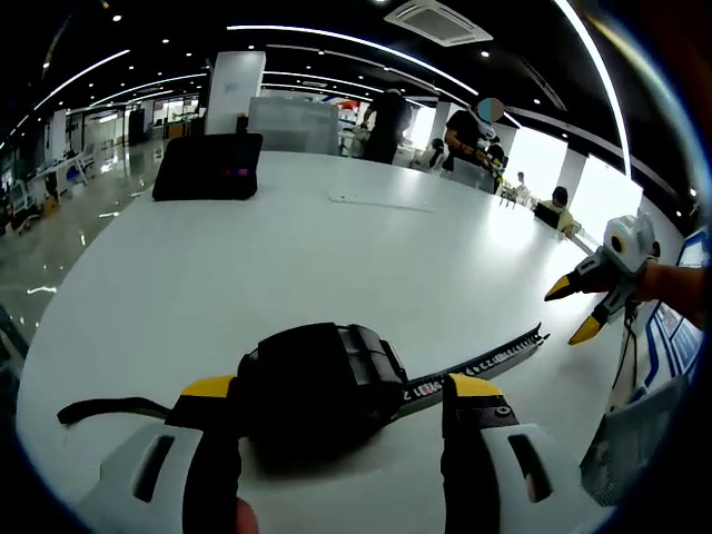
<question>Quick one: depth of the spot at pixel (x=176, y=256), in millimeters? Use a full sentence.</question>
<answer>The spot at pixel (x=176, y=256) appears at a camera distance of 243 mm.</answer>
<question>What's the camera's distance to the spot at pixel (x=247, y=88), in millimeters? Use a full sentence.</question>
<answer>Looking through the camera, the spot at pixel (x=247, y=88) is about 3558 mm away.</answer>
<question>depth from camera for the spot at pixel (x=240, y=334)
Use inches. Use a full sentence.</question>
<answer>In this image, the depth of the spot at pixel (x=240, y=334) is roughly 7.2 in.</answer>
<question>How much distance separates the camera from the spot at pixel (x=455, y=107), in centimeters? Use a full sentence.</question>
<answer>The distance between the lens and the spot at pixel (x=455, y=107) is 455.3 cm.</answer>
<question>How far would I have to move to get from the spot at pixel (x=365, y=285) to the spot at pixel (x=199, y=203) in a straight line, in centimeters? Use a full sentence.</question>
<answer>Measured point to point, the spot at pixel (x=365, y=285) and the spot at pixel (x=199, y=203) are 35.6 cm apart.</answer>
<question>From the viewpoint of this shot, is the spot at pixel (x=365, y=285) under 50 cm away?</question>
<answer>yes</answer>
